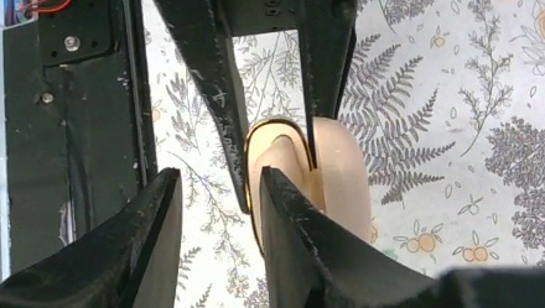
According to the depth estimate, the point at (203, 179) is 435 millimetres from the camera.
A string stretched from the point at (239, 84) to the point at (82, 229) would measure 285 millimetres.
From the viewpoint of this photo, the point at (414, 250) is 405 millimetres away.
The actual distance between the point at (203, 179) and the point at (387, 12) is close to 203 millimetres.
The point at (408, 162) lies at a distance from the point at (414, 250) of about 65 millimetres.
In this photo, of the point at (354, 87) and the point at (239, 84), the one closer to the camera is the point at (239, 84).
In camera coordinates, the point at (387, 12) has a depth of 441 millimetres.
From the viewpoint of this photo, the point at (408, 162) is 417 millimetres away.
